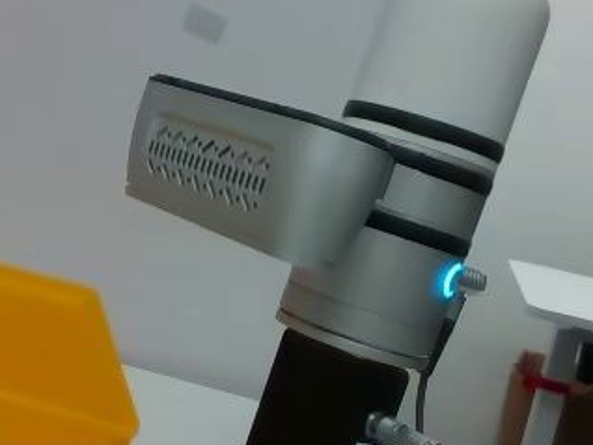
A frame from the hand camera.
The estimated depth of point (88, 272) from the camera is 84.5 cm.
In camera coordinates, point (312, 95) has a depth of 81.6 cm.
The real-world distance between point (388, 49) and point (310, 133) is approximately 6.9 cm.
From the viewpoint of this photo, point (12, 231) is 84.3 cm away.
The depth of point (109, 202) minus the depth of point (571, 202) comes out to -172.2 cm.
